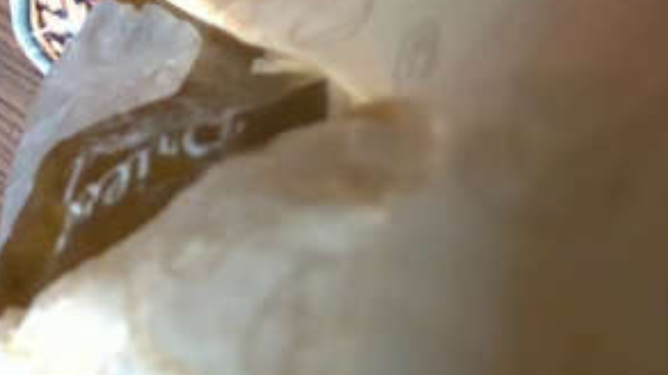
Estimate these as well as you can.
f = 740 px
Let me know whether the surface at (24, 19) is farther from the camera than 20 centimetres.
no

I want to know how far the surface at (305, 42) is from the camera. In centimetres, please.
10.5 centimetres

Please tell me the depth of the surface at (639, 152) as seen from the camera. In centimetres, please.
8.7 centimetres

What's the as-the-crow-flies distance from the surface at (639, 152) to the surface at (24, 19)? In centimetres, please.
12.0 centimetres

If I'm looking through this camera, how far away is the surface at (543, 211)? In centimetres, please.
8.8 centimetres

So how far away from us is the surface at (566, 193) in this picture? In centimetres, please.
8.9 centimetres

